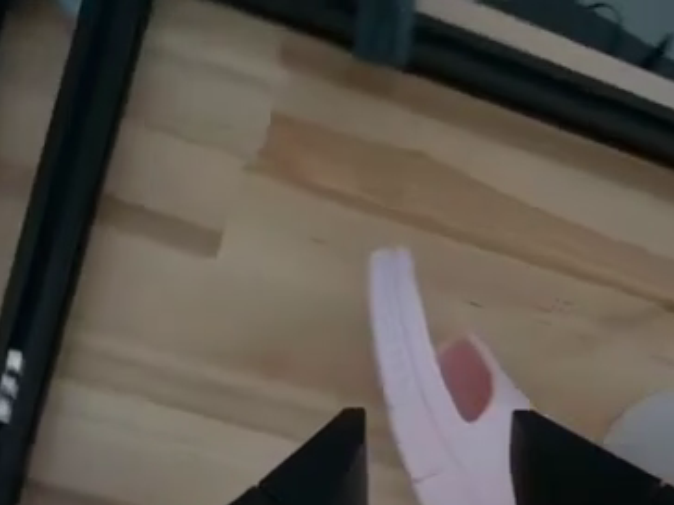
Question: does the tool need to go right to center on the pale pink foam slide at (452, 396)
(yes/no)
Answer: yes

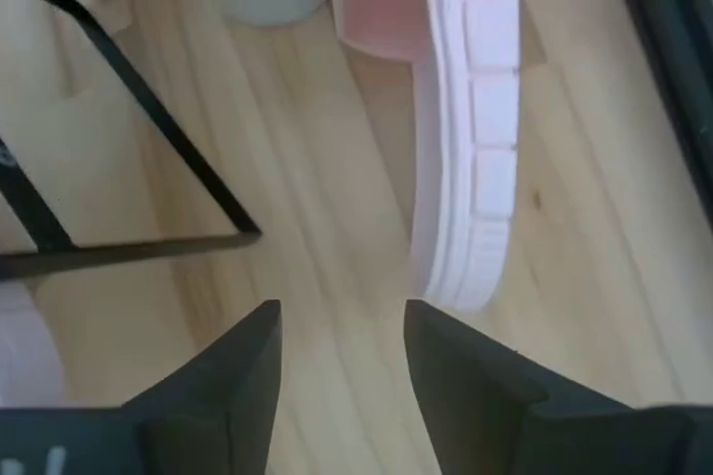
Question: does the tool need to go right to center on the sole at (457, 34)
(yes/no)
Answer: yes

